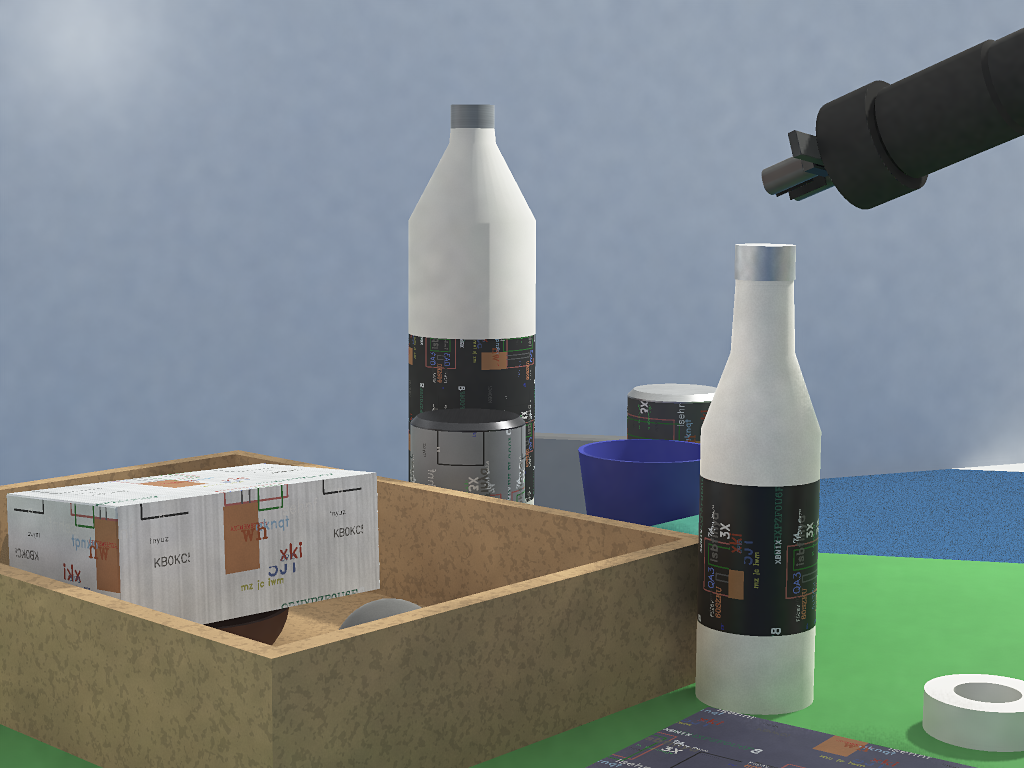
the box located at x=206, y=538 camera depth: 0.81 m.
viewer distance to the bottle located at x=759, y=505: 0.81 m.
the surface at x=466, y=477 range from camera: 1.04 m.
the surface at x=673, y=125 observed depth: 4.76 m.
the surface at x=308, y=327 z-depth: 4.41 m.
